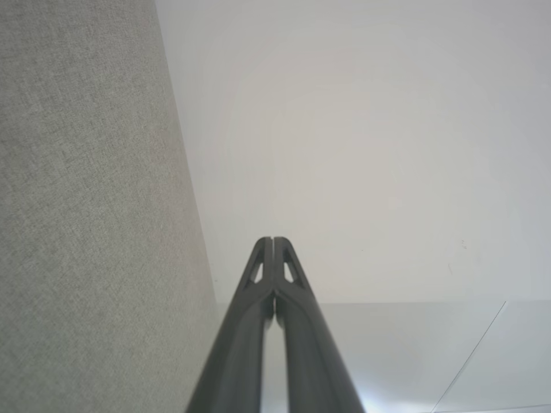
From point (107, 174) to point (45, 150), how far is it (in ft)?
0.162

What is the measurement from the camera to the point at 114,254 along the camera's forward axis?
0.641 ft

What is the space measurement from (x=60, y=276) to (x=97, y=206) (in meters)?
0.050

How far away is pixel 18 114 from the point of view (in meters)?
0.127

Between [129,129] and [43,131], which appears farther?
[129,129]

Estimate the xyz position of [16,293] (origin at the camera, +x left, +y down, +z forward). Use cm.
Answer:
(12.0, 4.1, 12.6)

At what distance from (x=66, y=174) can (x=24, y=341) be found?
87 mm

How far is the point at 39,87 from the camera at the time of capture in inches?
5.43

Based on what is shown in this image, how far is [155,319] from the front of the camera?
0.811 feet

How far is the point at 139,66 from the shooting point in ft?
0.770

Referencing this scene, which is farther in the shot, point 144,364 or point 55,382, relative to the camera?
point 144,364

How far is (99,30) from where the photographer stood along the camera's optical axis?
0.183 metres

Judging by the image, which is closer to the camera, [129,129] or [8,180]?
[8,180]

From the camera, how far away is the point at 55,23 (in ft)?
0.481

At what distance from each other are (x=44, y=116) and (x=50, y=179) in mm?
34

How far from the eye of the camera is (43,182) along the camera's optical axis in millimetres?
142

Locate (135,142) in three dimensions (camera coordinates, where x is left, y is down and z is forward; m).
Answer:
(0.115, -0.053, 0.226)

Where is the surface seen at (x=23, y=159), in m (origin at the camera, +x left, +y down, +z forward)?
(0.123, -0.023, 0.131)

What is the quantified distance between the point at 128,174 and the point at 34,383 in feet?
0.462

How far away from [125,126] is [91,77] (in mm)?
44

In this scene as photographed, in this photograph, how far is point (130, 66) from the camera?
22.1cm
